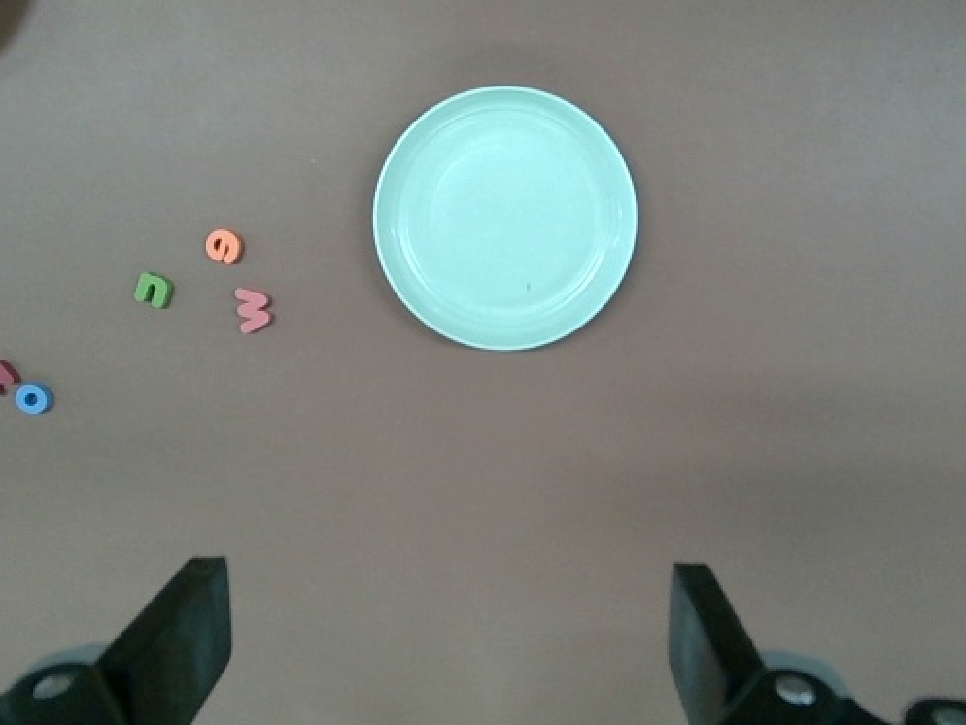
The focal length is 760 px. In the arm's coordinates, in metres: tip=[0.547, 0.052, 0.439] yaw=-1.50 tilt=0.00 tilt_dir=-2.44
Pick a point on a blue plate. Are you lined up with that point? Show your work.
Blue plate: pixel (504, 214)
Going straight down, the gripper lands at: (486, 317)
Offset right in the picture: about 0.015 m
Offset up in the picture: about 0.080 m
Picture right, in the arm's axes = (cos(yaw), sin(yaw)) = (cos(-1.50), sin(-1.50)) = (0.071, -0.997)
Picture up, in the arm's axes = (-sin(yaw), cos(yaw)) = (0.997, 0.071)
Move = offset right * picture right + offset up * picture up = 0.015 * (0.071, -0.997) + 0.080 * (0.997, 0.071) = (0.081, -0.009) m
Target = tip + move = (0.547, 0.052) + (0.081, -0.009) = (0.628, 0.043) m
Distance to move = sqrt(0.081^2 + (-0.009)^2) = 0.081 m
Lined up (within 0.02 m)? 0.081 >= 0.02, so no
